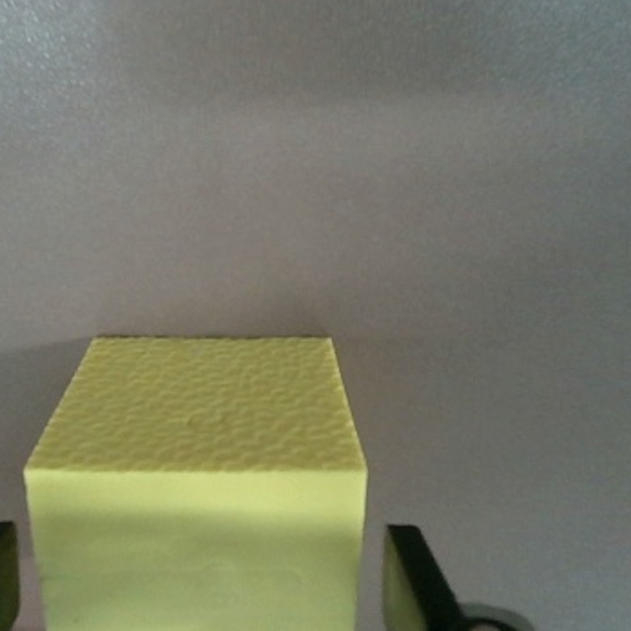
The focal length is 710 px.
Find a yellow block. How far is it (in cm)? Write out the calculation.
Pixel: (194, 474)
Edge pixels: (33, 531), (361, 531)
Span in pixels = 361 - 33 = 328 px
Real span ~ 6.0 cm
Depth = focal length * real span / span in pixels = 710 * 6.0 / 328 = 13.0 cm
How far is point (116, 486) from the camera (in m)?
0.124
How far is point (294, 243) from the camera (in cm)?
17.0
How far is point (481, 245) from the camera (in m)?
0.169
